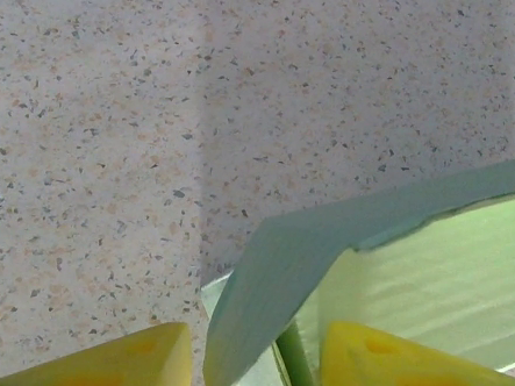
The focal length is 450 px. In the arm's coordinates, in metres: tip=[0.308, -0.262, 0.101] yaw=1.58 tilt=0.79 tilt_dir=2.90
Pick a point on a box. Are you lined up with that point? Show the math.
Box: pixel (485, 263)
Spot straight below the gripper: (203, 329)
Offset right in the image ≈ 0.057 m
Offset up in the image ≈ 0.018 m
Image right, in the arm's axes = (cos(yaw), sin(yaw)) = (cos(1.58), sin(1.58)) = (-0.009, 1.000)
Image up, in the arm's axes = (-sin(yaw), cos(yaw)) = (-1.000, -0.009)
Move = offset right × image right + offset up × image up = 0.057 × (-0.009, 1.000) + 0.018 × (-1.000, -0.009) = (-0.019, 0.057) m
New position = tip + move = (0.308, -0.262) + (-0.019, 0.057) = (0.289, -0.205) m
Length of the move = √((-0.019)² + 0.057²) = 0.060 m
Lined up (within 0.02 m)? 0.060 ≥ 0.02, so no
